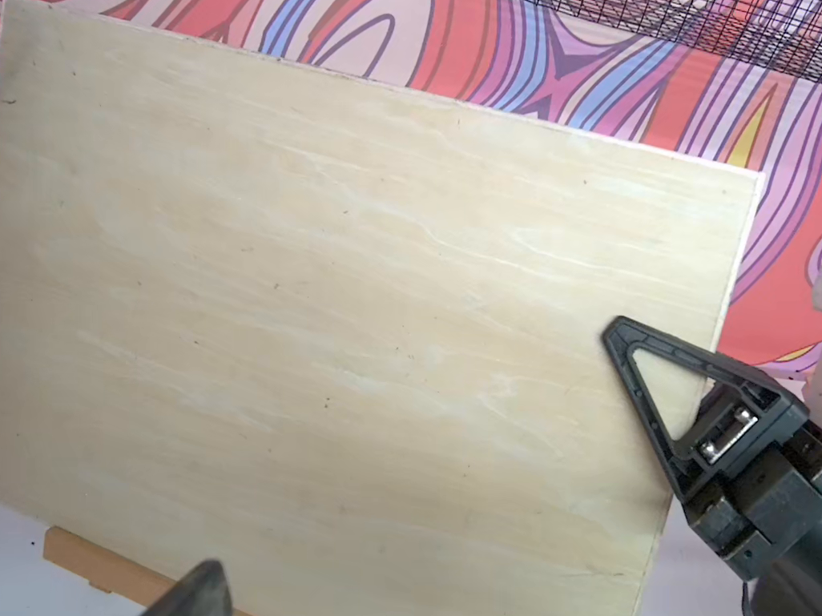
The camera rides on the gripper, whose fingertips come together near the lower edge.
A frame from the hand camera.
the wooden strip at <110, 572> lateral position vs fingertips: left 23.9 cm
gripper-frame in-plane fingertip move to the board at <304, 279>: left 10.0 cm / down 3.6 cm
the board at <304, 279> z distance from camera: 28.6 cm
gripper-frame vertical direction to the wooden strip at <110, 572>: down
